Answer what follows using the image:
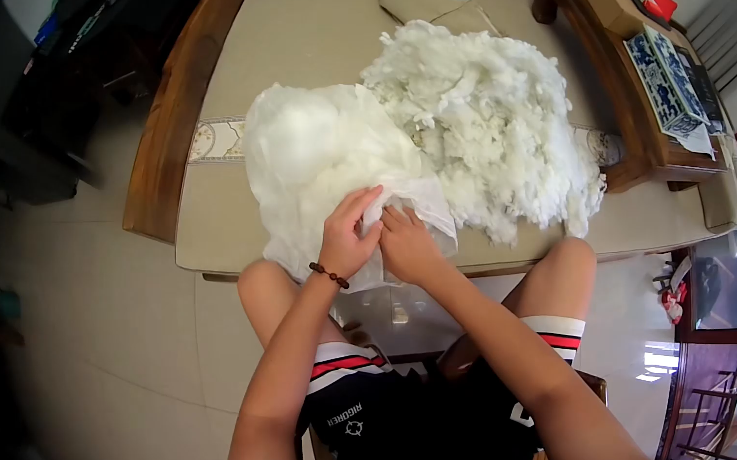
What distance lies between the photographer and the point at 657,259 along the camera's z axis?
98.5 cm

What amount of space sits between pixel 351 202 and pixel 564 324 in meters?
0.415

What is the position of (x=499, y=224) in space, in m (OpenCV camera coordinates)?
(0.241, -0.008, 0.514)

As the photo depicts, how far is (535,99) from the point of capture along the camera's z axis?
44.3 cm

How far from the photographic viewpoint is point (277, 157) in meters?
0.486

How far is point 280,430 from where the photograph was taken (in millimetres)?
306

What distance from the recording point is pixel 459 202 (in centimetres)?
48.8

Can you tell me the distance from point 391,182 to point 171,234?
463mm

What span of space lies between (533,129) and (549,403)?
429 millimetres

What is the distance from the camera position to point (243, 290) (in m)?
0.465

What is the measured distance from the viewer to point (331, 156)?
52.0 centimetres

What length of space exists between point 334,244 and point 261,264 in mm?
144

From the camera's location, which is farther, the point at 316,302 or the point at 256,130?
the point at 256,130

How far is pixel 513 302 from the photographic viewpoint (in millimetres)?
544

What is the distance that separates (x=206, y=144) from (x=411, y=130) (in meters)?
0.462

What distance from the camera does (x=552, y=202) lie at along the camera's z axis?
0.449m

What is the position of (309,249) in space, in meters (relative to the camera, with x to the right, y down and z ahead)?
(-0.108, 0.036, 0.535)

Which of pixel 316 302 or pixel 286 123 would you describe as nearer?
pixel 316 302

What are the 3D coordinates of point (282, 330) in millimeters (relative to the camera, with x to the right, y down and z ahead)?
(-119, 138, 382)

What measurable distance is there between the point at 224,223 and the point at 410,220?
392mm
